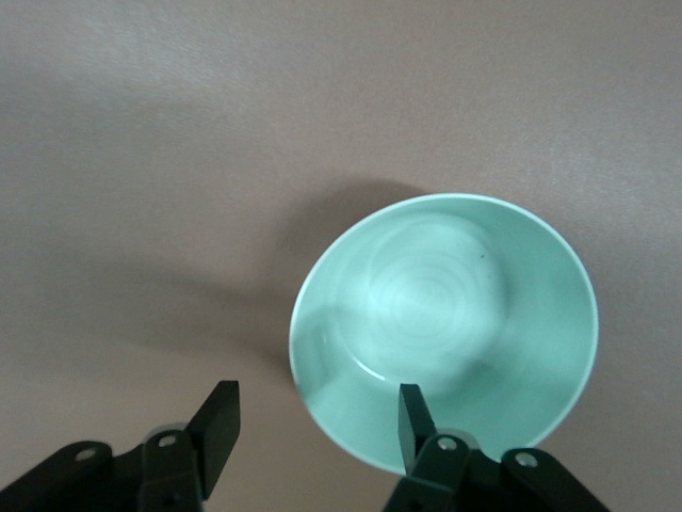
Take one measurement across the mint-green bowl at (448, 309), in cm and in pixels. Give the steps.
Physical size ≈ 12.2 cm
Opposite edges: (289, 352), (597, 308)
Size in pixels = sqrt((597 - 289)^2 + (352 - 308)^2) = 311 px
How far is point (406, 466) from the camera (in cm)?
13.5
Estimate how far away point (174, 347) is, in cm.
21.1
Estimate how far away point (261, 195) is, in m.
0.19
